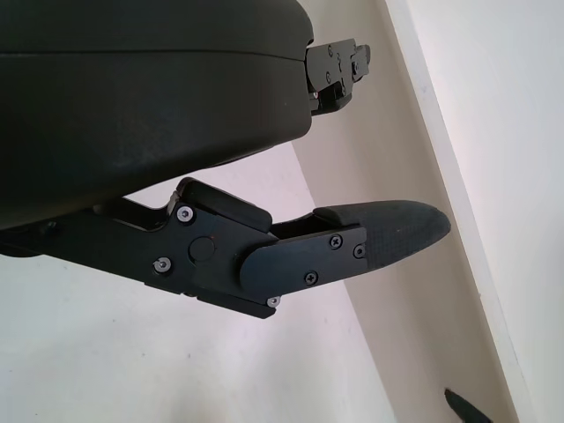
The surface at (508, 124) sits 44.2 centimeters from the camera.
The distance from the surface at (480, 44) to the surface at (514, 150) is 14.1 centimeters.
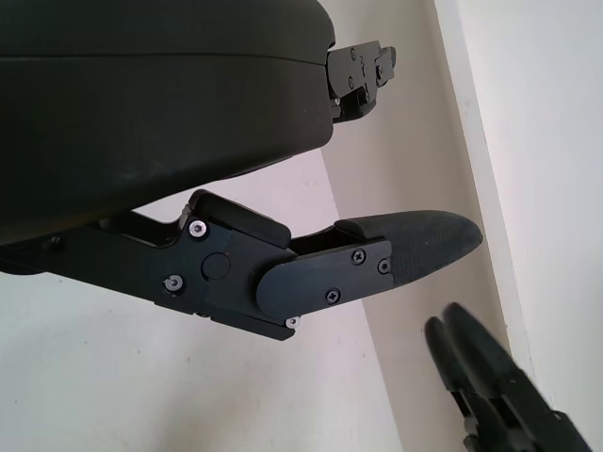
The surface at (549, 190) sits 44.2 centimeters from the camera.
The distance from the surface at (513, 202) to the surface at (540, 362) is 21.1 centimeters.
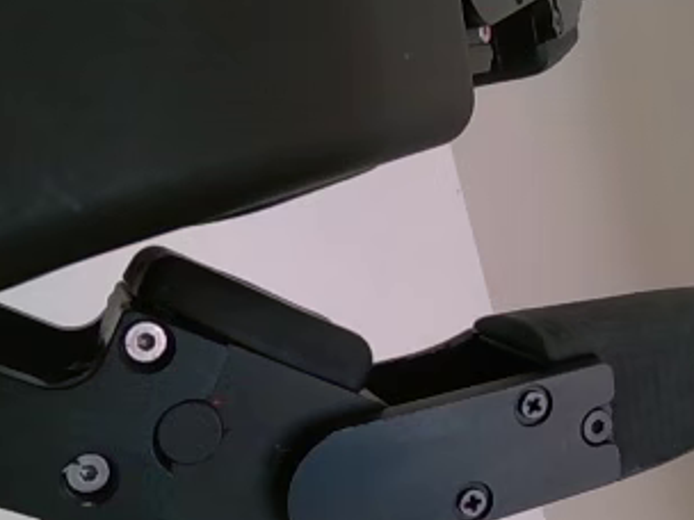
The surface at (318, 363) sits 8.7 centimeters from the camera.
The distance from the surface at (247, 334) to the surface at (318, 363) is 0.8 centimeters.
